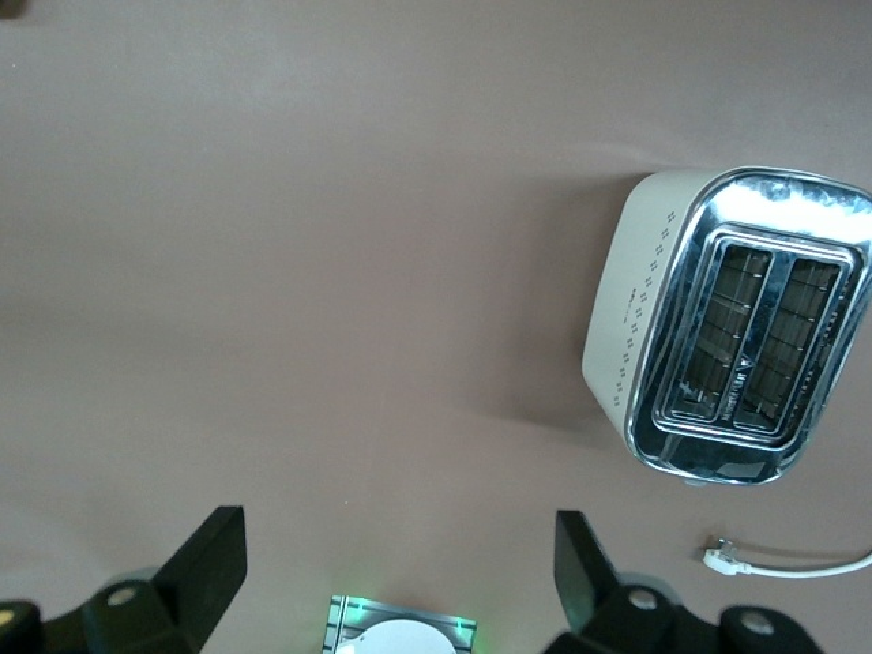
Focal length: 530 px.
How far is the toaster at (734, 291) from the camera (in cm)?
40.7
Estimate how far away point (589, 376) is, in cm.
55.3
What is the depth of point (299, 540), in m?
0.669
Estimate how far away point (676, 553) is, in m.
0.662
